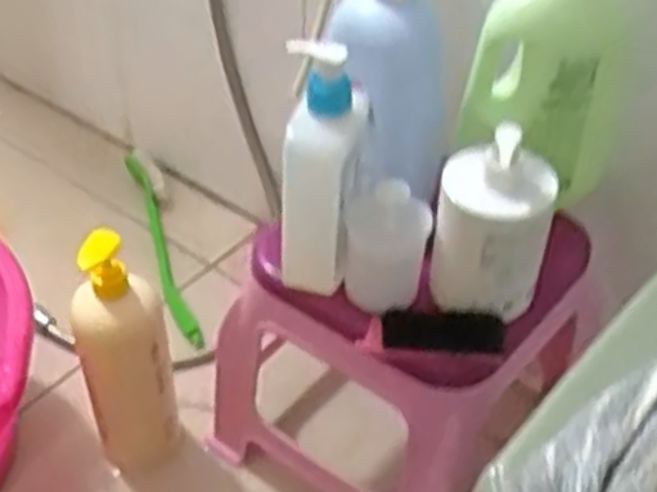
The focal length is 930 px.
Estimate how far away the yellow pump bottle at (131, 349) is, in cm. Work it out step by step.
Opposite edges: (104, 227), (141, 471)
True size across the line of sight ≈ 23.3 cm
Size in the image = √((141 - 104)² + (471 - 227)²) = 247 px
Distance = focal length · true size / size in the image = 930 · 23.3 / 247 = 87.7 cm
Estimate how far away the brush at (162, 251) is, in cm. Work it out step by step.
Opposite edges: (132, 149), (195, 350)
True size across the line of sight ≈ 26.2 cm
Size in the image = √((195 - 132)² + (350 - 149)²) = 211 px
Distance = focal length · true size / size in the image = 930 · 26.2 / 211 = 115.5 cm
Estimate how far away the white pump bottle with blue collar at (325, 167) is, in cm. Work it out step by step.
Opposite edges: (328, 41), (317, 295)
True size across the line of sight ≈ 18.8 cm
Size in the image = √((328 - 317)² + (295 - 41)²) = 254 px
Distance = focal length · true size / size in the image = 930 · 18.8 / 254 = 68.8 cm
